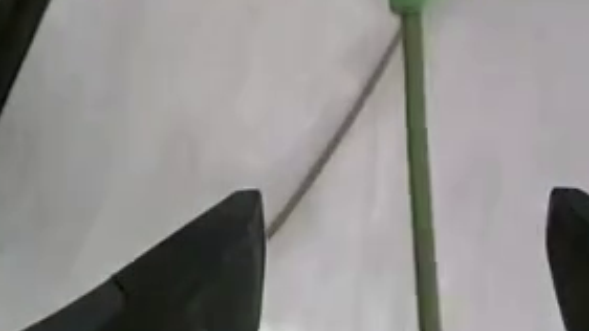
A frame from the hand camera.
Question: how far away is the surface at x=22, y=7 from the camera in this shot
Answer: 343 millimeters.

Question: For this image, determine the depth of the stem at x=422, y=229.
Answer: 356 millimeters.

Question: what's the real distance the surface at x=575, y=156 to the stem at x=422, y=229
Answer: 130 millimeters.

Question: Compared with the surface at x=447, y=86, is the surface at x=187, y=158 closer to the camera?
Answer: Yes.

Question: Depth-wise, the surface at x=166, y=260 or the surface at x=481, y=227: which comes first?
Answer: The surface at x=166, y=260.

